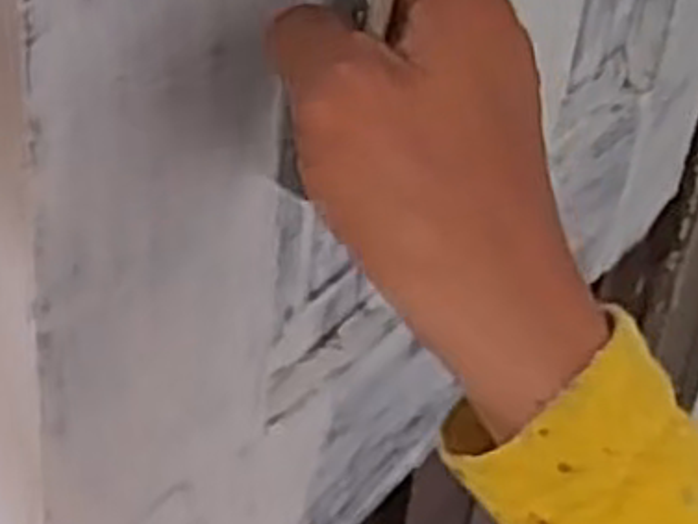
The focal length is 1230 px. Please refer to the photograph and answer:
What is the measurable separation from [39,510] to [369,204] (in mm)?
190

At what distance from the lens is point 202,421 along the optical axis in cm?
50.1

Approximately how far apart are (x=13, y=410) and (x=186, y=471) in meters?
0.121

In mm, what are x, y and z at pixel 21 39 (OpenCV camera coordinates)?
(-86, -58, 312)

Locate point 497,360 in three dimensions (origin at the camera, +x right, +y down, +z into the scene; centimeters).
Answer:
(3.5, 2.3, 30.3)

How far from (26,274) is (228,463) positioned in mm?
196

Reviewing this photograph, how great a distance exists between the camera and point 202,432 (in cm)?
50.5

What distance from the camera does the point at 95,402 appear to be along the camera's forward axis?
0.419 metres

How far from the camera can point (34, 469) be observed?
1.340ft

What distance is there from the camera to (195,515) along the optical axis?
528 millimetres

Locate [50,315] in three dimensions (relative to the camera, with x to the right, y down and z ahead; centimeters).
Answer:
(-9.2, 1.7, 37.5)

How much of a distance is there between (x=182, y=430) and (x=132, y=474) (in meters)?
0.030

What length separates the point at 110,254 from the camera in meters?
0.389

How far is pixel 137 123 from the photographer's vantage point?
37.1 cm

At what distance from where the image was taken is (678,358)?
46.07 inches

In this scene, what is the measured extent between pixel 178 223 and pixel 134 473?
0.109 metres

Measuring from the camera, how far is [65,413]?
0.407 meters
